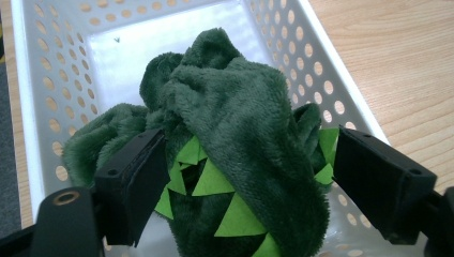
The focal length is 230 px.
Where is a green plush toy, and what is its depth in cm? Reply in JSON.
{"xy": [243, 206], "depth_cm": 9.3}
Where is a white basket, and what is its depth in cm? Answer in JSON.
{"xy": [89, 42], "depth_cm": 21.0}
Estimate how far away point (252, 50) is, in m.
0.216
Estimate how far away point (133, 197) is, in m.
0.068
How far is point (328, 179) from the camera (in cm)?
14.2
